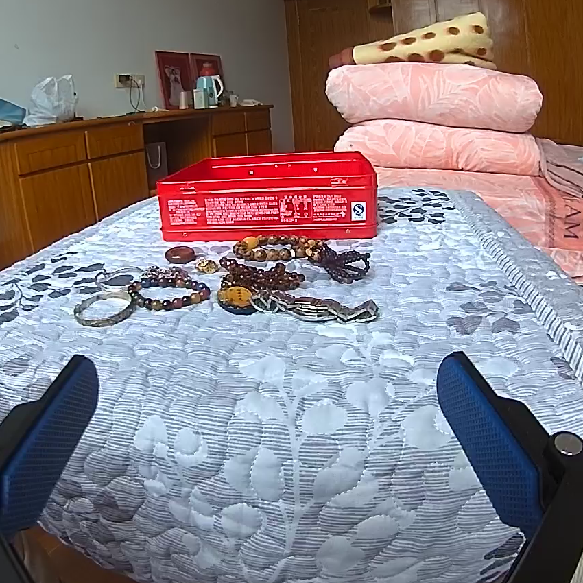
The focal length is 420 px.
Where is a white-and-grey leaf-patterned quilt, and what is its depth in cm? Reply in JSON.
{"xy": [276, 463], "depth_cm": 17.1}
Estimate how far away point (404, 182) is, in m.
1.032
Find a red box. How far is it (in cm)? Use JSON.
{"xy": [311, 194], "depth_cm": 43.7}
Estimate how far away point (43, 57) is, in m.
1.948
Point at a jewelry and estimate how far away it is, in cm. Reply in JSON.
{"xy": [113, 293], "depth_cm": 33.4}
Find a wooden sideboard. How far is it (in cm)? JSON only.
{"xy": [48, 182], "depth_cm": 164.3}
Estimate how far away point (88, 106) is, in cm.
227.3
